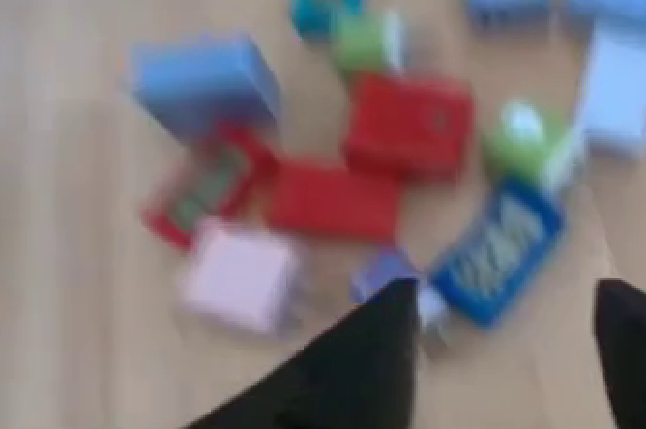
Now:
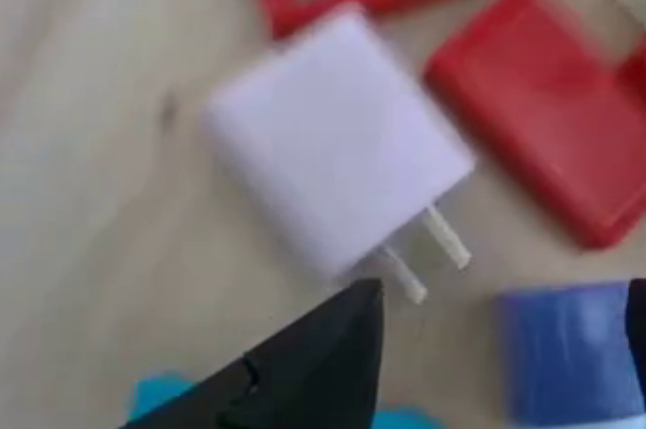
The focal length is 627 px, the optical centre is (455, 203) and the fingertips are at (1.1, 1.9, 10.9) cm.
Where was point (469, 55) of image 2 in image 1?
[279, 204]
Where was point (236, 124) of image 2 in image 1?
[203, 301]
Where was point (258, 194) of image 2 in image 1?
[224, 321]
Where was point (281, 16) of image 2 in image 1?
[179, 242]
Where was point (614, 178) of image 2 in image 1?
[373, 207]
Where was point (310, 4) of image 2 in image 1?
[189, 230]
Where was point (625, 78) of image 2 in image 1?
[349, 166]
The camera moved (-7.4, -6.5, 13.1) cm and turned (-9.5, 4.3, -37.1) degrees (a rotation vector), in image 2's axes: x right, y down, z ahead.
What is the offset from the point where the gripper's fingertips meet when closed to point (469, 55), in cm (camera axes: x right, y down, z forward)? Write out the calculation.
Match in image 1: (279, 204)
Lens distortion: small
With the camera's turn undone = (279, 204) rotated by (9.5, -4.3, 37.1) degrees = (295, -23)
Shift in x = 295 - 469 = -174 px
Pixels from centre = 295 - 455 = -160 px
Depth = (focal length * move right - pixels from centre * move ahead) / shift = (627 * (-7.4) - (-160) * 13.1) / (-174) = (-4639.8 - (-2096)) / (-174) = -2543.8 / (-174) = 14.6 cm
Right of the camera = (x - centre x) * depth / focal length = (469 - 455) * 14.6 / 627 = 0.3 cm
Down from the camera = (y - centre y) * depth / focal length = (55 - 203) * 14.6 / 627 = -3.4 cm
From the fingertips = (right, down, depth) - fingertips = (0.3, -3.4, 14.6) - (1.1, 1.9, 10.9) = (-0.8, -5.3, 3.7) cm
If I closed now, would that point be between the fingertips? no
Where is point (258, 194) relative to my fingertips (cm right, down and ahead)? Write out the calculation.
Match in image 1: (224, 321)
Lens distortion: small
With the camera's turn undone = (224, 321) rotated by (9.5, -4.3, 37.1) degrees = (179, 42)
Shift in y = 42 - 194 = -152 px
Pixels from centre = 42 - 203 = -161 px
Depth = (focal length * move down - pixels from centre * move ahead) / shift = (627 * (-6.5) - (-161) * 13.1) / (-152) = (-4075.5 - (-2109.1)) / (-152) = -1966.4 / (-152) = 12.9 cm
Right of the camera = (x - centre x) * depth / focal length = (258 - 455) * 12.9 / 627 = -4.1 cm
Down from the camera = (y - centre y) * depth / focal length = (194 - 203) * 12.9 / 627 = -0.2 cm
From the fingertips = (right, down, depth) - fingertips = (-4.1, -0.2, 12.9) - (1.1, 1.9, 10.9) = (-5.2, -2.1, 2.0) cm
If I closed now, would that point be between the fingertips? no
